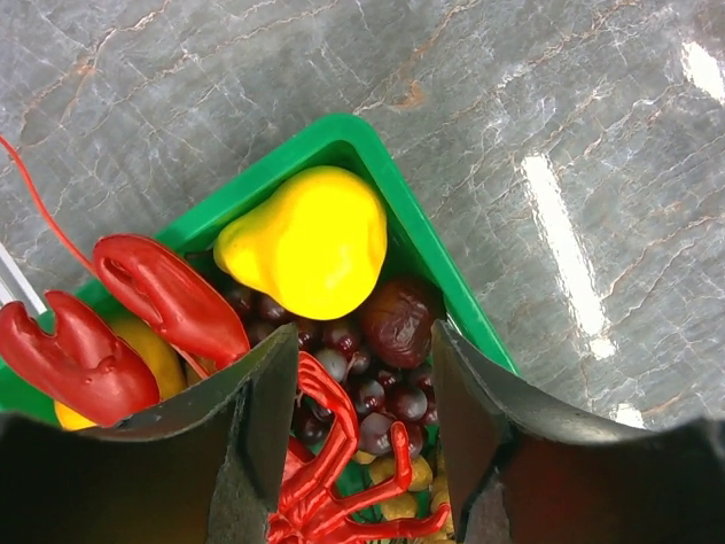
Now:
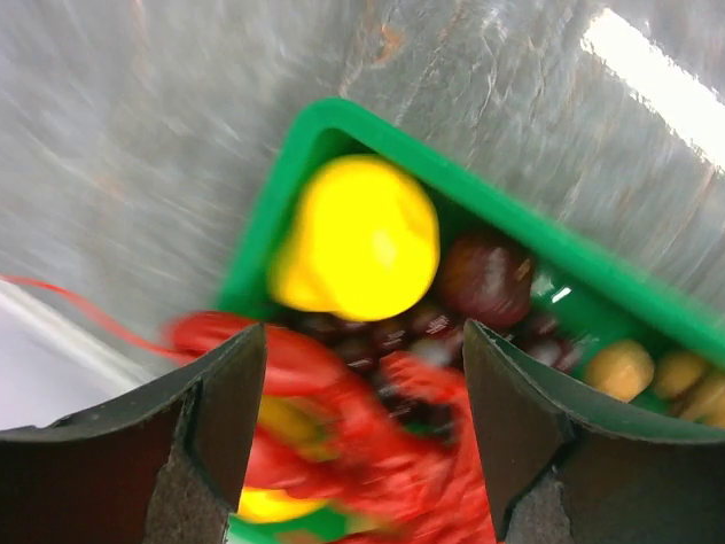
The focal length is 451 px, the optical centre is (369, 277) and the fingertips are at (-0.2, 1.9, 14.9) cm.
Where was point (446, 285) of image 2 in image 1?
[371, 313]
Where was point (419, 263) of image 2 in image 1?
[361, 286]
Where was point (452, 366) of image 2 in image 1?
[344, 383]
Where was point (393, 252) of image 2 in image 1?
[348, 267]
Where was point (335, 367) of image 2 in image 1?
[244, 344]
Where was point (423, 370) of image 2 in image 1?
[322, 376]
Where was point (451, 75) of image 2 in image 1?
[446, 148]
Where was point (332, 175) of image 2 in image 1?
[326, 179]
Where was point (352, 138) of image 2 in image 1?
[358, 159]
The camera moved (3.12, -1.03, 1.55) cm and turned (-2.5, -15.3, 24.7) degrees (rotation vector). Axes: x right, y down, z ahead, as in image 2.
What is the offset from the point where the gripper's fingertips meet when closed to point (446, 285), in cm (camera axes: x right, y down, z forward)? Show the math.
Match in image 1: (371, 313)
Lens distortion: small
Without the rotation = (371, 313) rotated by (2.5, 15.3, -24.7) degrees = (502, 264)
Shift in x = 502 − 446 = 56 px
Pixels from centre = 502 − 369 = 133 px
Depth = (focal length × move right − pixels from centre × move ahead) ÷ shift = (451 × 3.12 − 133 × 1.55) ÷ 56 = (1407.12 − 206.15) ÷ 56 = 1200.97 ÷ 56 = 21.4 cm
Right of the camera = (x − centre x) × depth ÷ focal length = (446 − 369) × 21.4 ÷ 451 = 3.7 cm
Down from the camera = (y − centre y) × depth ÷ focal length = (285 − 277) × 21.4 ÷ 451 = 0.4 cm
Offset = (right, down, depth) − fingertips = (3.7, 0.4, 21.4) − (-0.2, 1.9, 14.9) = (3.9, -1.5, 6.5) cm
If I closed now, would that point be between the fingertips? no
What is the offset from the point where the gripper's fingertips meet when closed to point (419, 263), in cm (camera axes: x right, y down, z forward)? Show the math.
Match in image 1: (361, 286)
Lens distortion: small
Without the rotation = (361, 286) rotated by (2.5, 15.3, -24.7) degrees = (480, 243)
Shift in x = 480 − 419 = 61 px
Pixels from centre = 480 − 369 = 111 px
Depth = (focal length × move right − pixels from centre × move ahead) ÷ shift = (451 × 3.12 − 111 × 1.55) ÷ 61 = (1407.12 − 172.05) ÷ 61 = 1235.07 ÷ 61 = 20.2 cm
Right of the camera = (x − centre x) × depth ÷ focal length = (419 − 369) × 20.2 ÷ 451 = 2.2 cm
Down from the camera = (y − centre y) × depth ÷ focal length = (263 − 277) × 20.2 ÷ 451 = -0.6 cm
Offset = (right, down, depth) − fingertips = (2.2, -0.6, 20.2) − (-0.2, 1.9, 14.9) = (2.4, -2.5, 5.3) cm
If I closed now, would that point be between the fingertips? no
